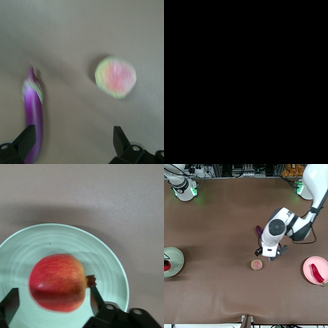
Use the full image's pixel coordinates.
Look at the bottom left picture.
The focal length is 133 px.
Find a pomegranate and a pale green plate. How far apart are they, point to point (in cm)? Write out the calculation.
Pomegranate: at (58, 282), depth ≈ 15.1 cm
Pale green plate: at (15, 252), depth ≈ 21.6 cm
Gap across the image ≈ 7.9 cm
Depth gap = 21.6 - 15.1 = 6.5 cm
Total distance = √(gap across the image² + depth gap²) = √(7.9² + 6.5²) = 10.2 cm
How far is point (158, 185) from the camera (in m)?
0.179
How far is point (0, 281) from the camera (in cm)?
22.8
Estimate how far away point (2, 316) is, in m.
0.103
